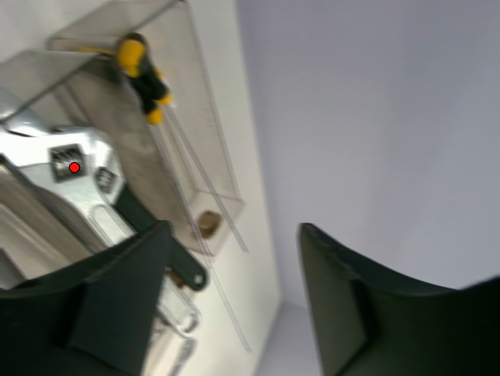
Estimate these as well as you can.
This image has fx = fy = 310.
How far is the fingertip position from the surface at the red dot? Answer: around 120 mm
